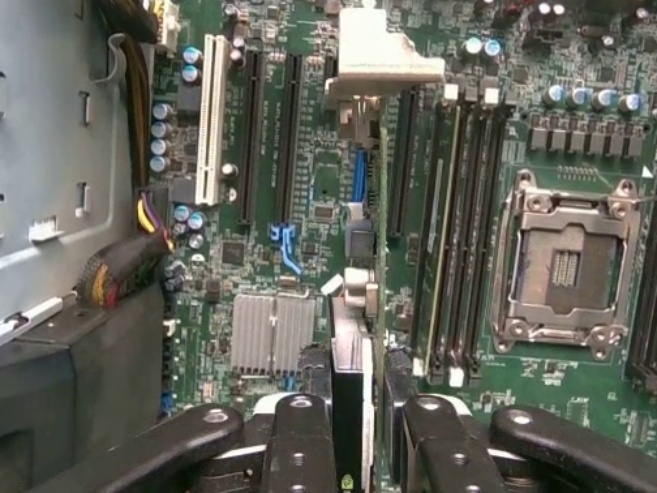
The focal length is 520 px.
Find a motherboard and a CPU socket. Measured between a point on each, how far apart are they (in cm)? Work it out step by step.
Motherboard: pixel (472, 209), depth ≈ 27.5 cm
CPU socket: pixel (567, 241), depth ≈ 27.8 cm
Offset across the image ≈ 5.6 cm
Depth offset = 27.8 - 27.5 = 0.3 cm
Straight-line distance = √(offset across the image² + depth offset²) = √(5.6² + 0.3²) = 5.6 cm
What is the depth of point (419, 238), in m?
0.281
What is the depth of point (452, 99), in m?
0.255
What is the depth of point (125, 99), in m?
0.257
